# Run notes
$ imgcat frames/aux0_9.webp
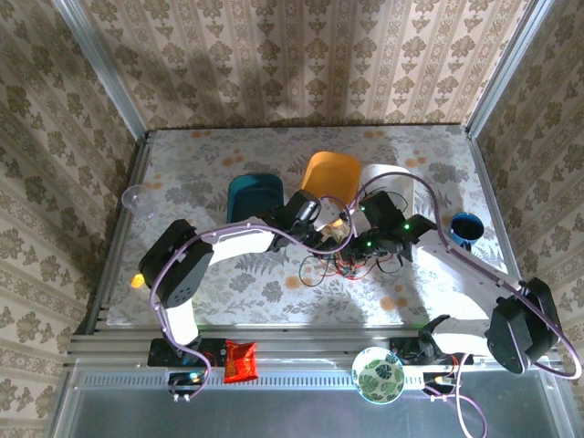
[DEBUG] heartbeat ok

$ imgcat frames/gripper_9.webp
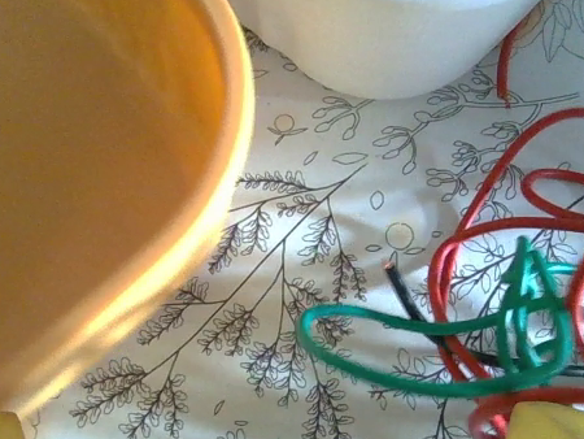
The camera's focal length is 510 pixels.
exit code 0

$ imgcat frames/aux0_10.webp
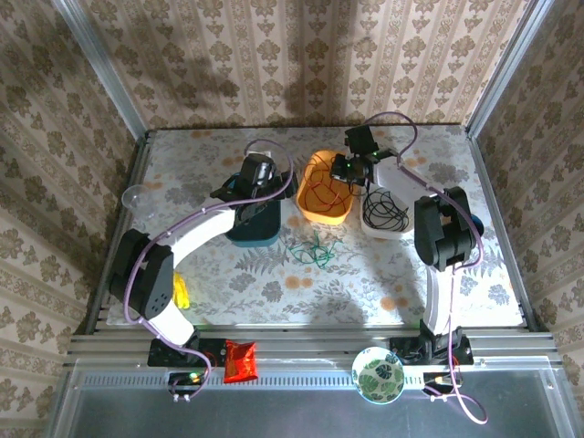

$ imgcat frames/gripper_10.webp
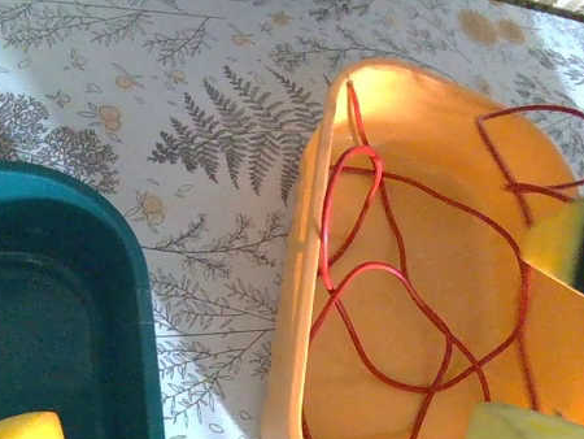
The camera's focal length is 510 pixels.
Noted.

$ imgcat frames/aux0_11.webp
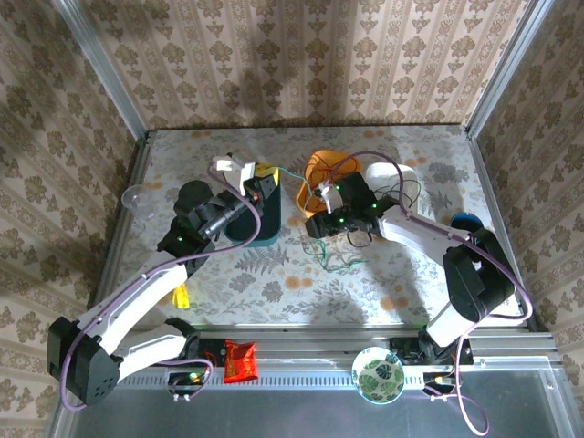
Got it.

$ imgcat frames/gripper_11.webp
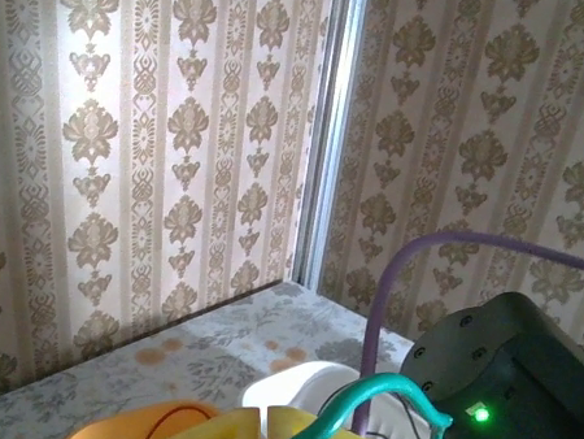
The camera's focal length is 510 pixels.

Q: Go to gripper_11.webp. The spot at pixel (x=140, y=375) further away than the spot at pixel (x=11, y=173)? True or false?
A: True
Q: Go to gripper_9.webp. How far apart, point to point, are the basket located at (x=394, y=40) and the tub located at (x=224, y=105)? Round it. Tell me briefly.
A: roughly 2 inches
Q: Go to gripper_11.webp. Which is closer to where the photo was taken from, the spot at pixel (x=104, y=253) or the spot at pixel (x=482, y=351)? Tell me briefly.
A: The nearer one is the spot at pixel (x=482, y=351).
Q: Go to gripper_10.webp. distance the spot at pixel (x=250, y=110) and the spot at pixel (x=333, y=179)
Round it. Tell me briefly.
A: My estimate is 3 inches.
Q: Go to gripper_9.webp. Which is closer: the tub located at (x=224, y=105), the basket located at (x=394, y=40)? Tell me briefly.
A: Closer: the tub
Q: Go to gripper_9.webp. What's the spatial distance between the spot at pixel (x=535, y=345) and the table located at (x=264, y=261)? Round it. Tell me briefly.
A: Estimated: 3 inches.
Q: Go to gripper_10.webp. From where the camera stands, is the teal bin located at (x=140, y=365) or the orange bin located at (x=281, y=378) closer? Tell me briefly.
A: The teal bin is in front.
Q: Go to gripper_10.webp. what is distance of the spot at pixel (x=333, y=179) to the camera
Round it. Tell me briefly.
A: I'd say 12 inches.
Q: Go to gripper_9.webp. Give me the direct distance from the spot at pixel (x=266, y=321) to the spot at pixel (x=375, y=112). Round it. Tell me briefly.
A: I'd say 3 inches.
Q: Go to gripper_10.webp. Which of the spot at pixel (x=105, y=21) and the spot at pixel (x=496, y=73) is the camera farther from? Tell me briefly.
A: Farther: the spot at pixel (x=496, y=73)
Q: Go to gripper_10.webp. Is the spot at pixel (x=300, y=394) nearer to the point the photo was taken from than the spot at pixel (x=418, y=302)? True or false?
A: True
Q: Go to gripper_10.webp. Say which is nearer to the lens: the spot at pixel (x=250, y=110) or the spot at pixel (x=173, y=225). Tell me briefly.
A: The spot at pixel (x=173, y=225) is the nearer one.
